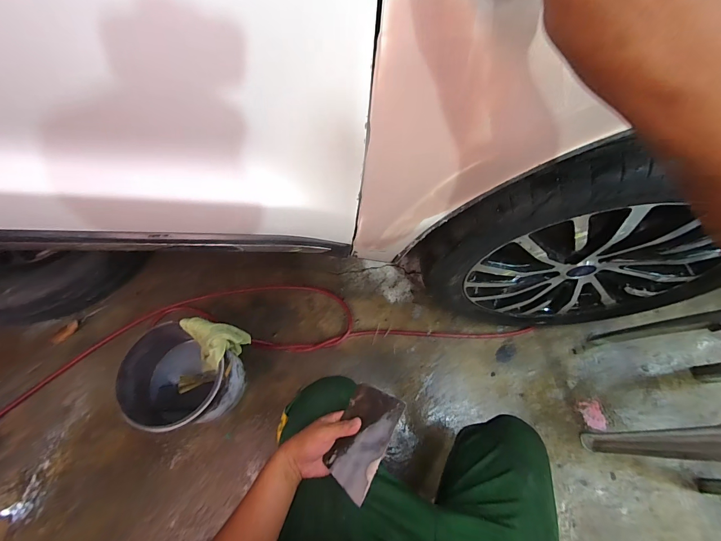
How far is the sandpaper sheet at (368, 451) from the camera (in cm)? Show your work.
Edges: (392, 395), (348, 496)
Physical size ≈ 16.2 cm
Size in pixels = √((392 − 348)² + (496 − 395)²) = 110 px
Focal length ≈ 340 px
Distance from the camera = focal length × physical size / size in pixels = 340 × 16.2 / 110 = 50.1 cm
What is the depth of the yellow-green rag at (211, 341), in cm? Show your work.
Edges: (187, 333), (249, 334)
Physical size ≈ 15.3 cm
Size in pixels = √((249 − 187)² + (334 − 333)²) = 62 px
Distance from the camera = focal length × physical size / size in pixels = 340 × 15.3 / 62 = 83.9 cm
